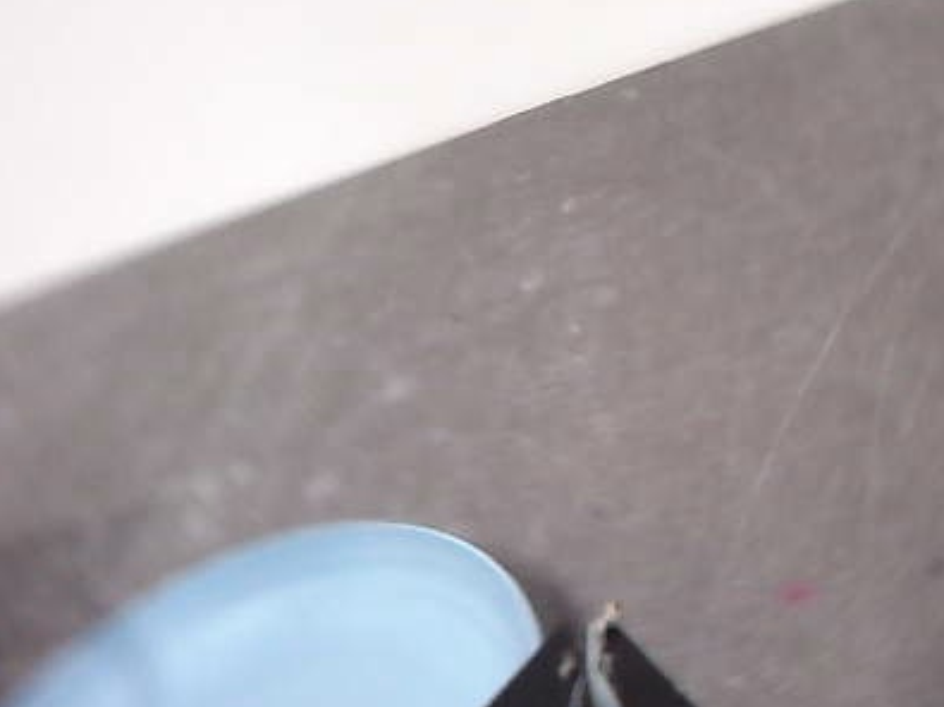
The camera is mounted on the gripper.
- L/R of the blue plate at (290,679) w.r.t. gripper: Left
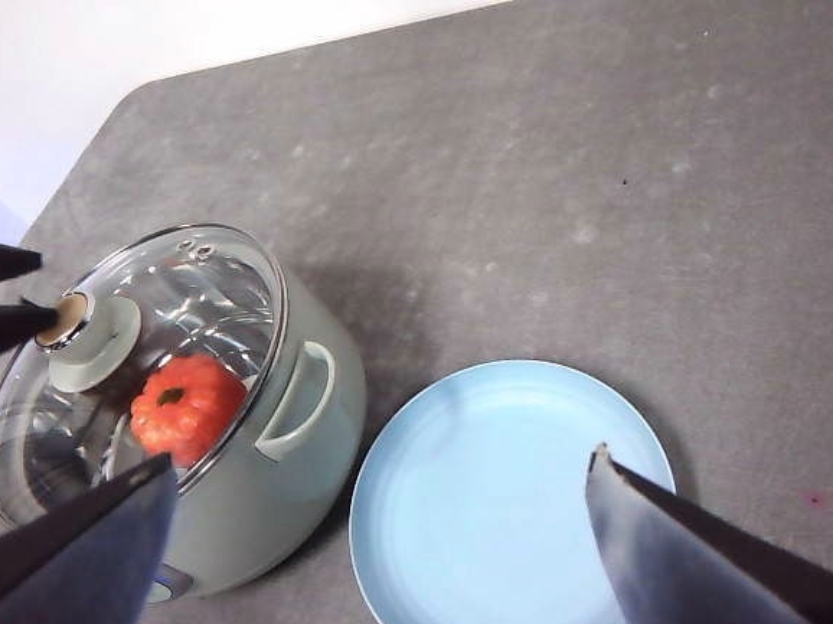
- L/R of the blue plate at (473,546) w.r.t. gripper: Right
